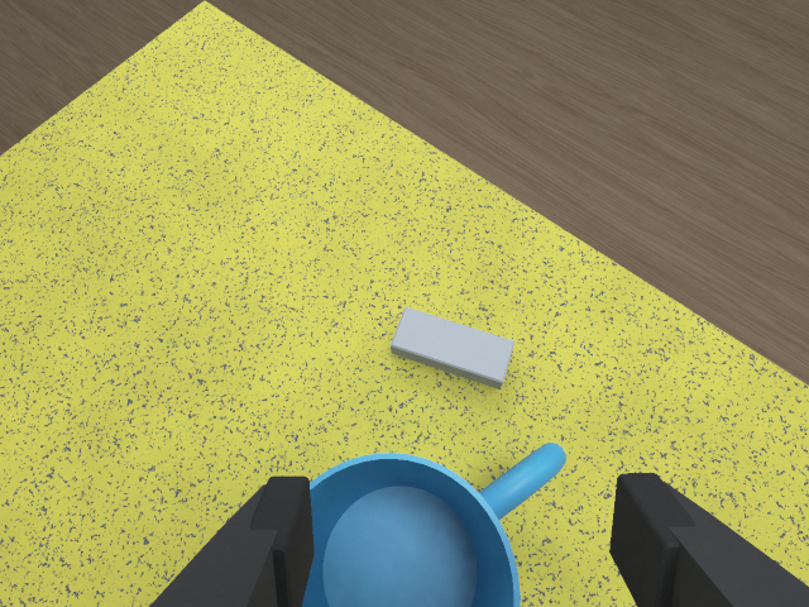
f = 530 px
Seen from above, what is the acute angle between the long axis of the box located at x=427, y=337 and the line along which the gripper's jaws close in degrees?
approximately 20 deg
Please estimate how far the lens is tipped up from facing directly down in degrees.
approximately 23 deg
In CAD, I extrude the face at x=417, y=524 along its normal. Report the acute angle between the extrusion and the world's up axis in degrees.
approximately 0 deg
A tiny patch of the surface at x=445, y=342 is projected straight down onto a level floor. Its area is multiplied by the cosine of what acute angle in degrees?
approximately 0 deg
